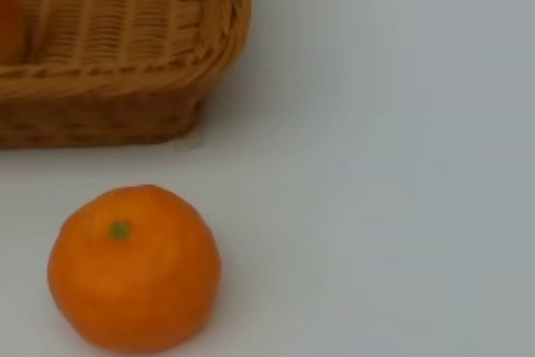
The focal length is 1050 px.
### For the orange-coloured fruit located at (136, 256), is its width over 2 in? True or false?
true

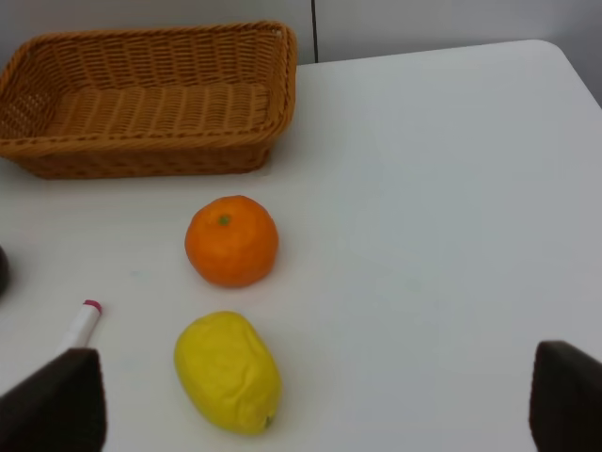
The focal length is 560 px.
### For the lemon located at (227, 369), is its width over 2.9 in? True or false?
false

